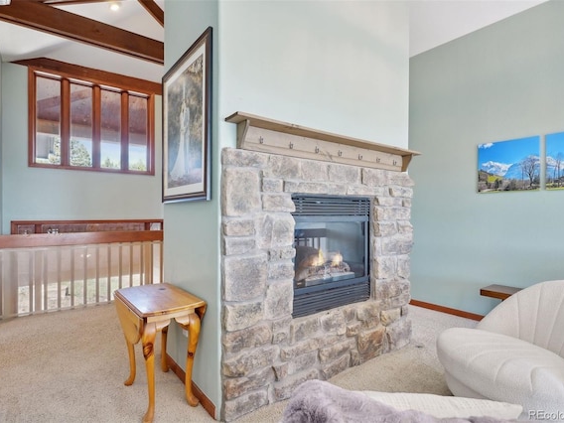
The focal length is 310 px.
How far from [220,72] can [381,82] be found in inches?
59.5

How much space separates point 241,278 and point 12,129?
16.1 ft

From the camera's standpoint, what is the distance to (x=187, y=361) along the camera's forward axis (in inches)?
74.7

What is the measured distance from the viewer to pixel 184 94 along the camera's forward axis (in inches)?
83.9

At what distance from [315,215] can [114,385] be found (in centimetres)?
180

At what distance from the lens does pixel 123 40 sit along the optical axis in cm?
384

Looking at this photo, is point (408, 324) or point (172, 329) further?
point (408, 324)

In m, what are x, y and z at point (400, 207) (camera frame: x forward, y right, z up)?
(2.83, 1.07, 0.04)

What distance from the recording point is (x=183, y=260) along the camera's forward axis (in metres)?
2.20

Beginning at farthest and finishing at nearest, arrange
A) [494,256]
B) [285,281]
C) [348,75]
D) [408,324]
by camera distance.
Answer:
1. [494,256]
2. [408,324]
3. [348,75]
4. [285,281]

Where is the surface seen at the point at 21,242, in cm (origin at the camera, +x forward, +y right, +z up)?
(338, -289, -35)

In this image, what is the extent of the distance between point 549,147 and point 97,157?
6118 mm

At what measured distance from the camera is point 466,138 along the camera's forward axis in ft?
12.0

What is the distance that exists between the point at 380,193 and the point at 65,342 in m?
3.11

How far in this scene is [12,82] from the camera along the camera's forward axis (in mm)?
4496

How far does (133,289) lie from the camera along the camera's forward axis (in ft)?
7.15

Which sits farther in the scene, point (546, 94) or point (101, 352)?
point (546, 94)

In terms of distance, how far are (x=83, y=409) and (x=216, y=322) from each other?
38.4 inches

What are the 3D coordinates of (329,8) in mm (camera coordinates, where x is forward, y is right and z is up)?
(2286, 343, 1484)

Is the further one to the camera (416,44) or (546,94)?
(416,44)

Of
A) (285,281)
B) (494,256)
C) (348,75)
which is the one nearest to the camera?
(285,281)

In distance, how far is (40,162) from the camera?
477cm

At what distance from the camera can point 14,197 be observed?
14.9 feet
